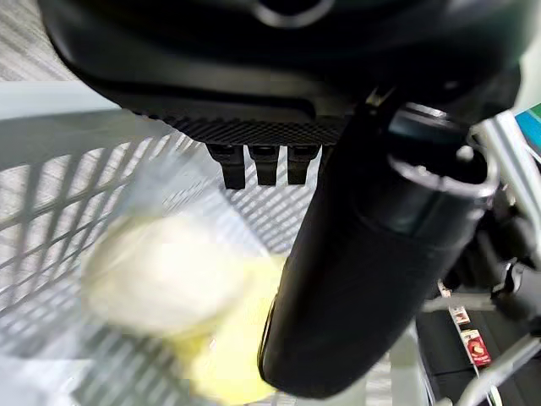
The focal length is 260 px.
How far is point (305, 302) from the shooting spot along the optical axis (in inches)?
2.58

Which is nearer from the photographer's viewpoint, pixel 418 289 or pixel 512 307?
pixel 418 289

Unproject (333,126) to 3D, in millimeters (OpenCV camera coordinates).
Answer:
(13, -24, 69)

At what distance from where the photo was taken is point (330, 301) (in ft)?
0.206

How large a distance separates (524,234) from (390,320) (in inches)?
8.11

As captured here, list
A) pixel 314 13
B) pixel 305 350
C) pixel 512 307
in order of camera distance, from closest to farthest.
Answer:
pixel 314 13
pixel 305 350
pixel 512 307

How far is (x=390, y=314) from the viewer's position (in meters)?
0.061

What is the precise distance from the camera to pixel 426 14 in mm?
43

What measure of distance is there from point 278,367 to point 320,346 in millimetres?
17

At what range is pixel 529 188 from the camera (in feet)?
0.560

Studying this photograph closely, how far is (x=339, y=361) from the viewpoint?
0.070 meters

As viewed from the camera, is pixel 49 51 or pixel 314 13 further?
pixel 49 51

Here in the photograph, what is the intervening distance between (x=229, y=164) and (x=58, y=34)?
9.3 cm

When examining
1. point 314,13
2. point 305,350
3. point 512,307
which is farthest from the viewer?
point 512,307

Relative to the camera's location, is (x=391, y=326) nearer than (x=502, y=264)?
Yes

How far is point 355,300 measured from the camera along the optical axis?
61mm

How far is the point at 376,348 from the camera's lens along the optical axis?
0.066 metres

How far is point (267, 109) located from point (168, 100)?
0.023 m

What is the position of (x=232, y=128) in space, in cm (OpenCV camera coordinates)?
(-1.6, -2.6, 7.7)

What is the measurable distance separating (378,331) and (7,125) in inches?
6.30

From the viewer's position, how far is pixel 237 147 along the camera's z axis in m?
0.125

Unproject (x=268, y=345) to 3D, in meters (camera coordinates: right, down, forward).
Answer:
(-0.005, 0.040, 0.078)

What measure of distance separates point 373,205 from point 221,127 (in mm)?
49
